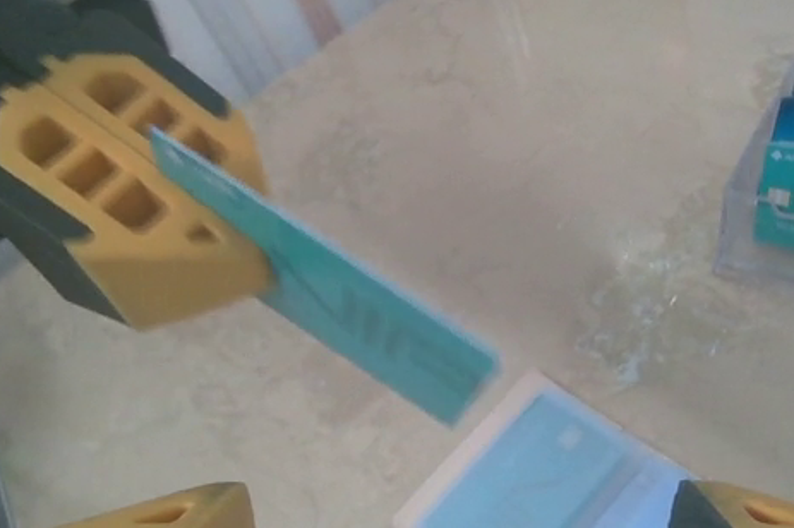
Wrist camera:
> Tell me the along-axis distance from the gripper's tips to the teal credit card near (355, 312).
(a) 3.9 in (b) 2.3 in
(b) 2.3 in
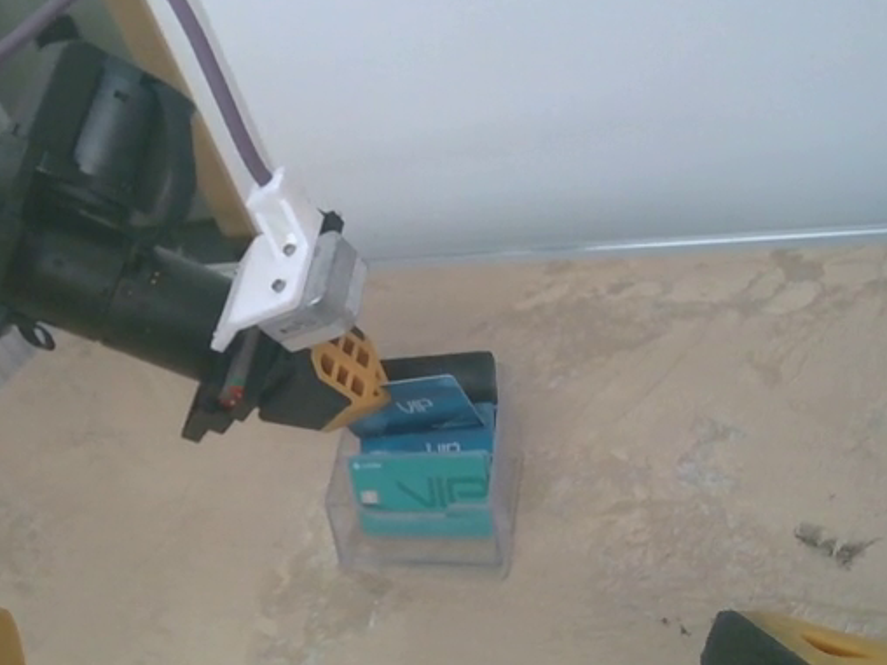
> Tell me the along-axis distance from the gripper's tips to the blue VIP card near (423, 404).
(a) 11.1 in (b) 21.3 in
(a) 11.1 in
